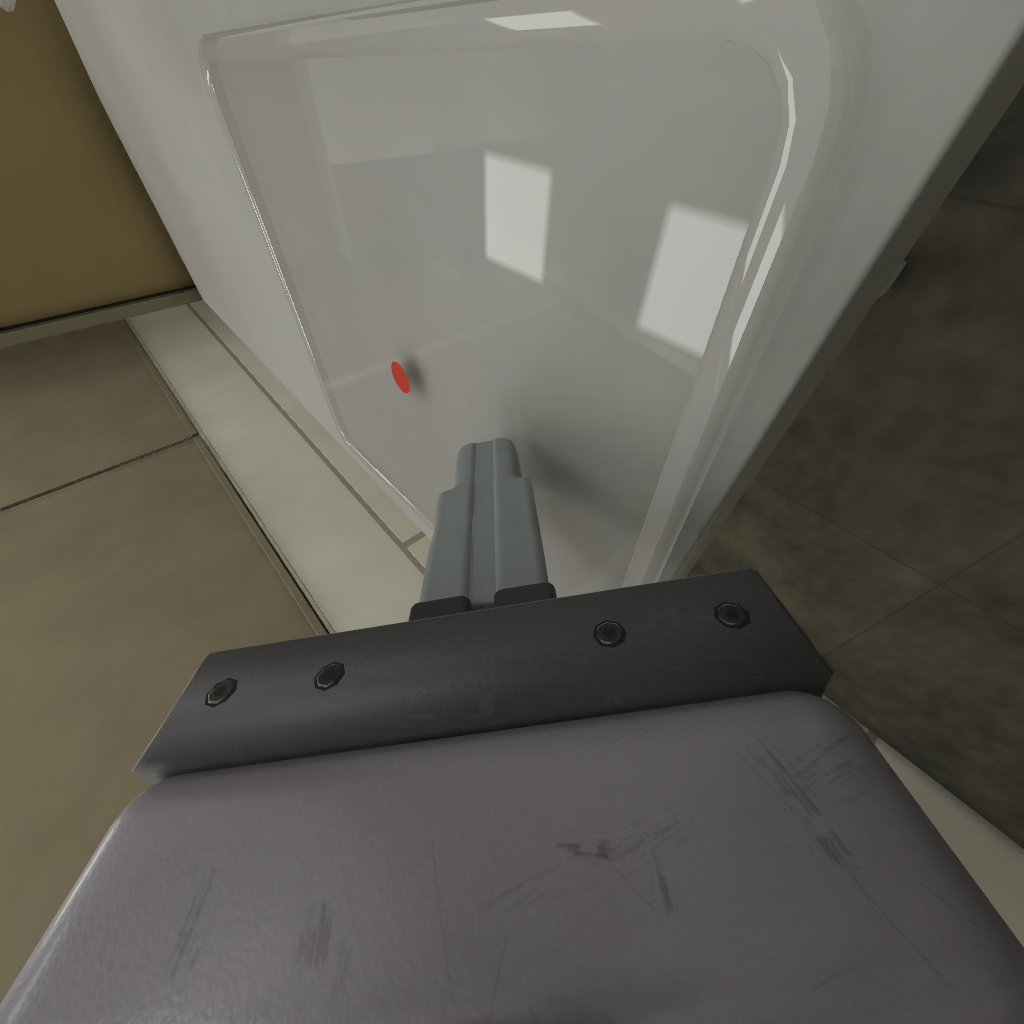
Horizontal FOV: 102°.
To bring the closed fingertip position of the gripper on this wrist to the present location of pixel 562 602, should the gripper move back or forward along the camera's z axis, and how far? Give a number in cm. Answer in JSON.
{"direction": "back", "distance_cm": 8.6}

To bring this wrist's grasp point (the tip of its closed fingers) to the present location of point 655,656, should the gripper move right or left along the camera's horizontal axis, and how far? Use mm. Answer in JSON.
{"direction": "right", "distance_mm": 27}

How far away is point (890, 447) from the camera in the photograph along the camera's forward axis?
27.07 inches

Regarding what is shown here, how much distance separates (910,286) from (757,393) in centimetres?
77.1

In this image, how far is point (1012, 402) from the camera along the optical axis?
1.841ft

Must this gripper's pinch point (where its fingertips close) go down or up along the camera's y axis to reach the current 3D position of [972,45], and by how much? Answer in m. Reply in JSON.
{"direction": "up", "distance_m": 0.039}

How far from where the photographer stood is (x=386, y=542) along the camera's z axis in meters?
1.303

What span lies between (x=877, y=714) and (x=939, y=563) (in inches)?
18.37

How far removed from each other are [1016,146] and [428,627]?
826 millimetres

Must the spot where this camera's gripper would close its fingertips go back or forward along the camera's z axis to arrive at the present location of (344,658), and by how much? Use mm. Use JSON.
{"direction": "back", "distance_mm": 87}

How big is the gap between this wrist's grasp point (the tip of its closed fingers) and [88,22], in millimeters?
490

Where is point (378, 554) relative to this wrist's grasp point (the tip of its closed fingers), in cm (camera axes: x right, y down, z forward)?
(-40.7, 14.6, 112.0)

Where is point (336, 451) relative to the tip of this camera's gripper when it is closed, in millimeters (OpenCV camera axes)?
(-663, -217, 1415)

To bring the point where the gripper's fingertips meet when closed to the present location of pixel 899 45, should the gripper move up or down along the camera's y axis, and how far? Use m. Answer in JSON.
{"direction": "up", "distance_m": 0.043}

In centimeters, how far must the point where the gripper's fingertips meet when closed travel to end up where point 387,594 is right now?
112.0

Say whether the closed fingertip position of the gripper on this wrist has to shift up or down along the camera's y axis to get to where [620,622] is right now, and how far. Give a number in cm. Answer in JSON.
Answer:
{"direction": "down", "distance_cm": 3.1}

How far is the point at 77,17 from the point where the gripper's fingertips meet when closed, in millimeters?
527

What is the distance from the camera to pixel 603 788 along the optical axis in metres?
0.044

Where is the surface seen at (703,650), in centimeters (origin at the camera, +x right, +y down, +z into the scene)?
(2.6, 1.9, 5.6)

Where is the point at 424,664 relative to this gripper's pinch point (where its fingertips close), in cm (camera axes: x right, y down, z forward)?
(-0.6, 3.7, -9.1)
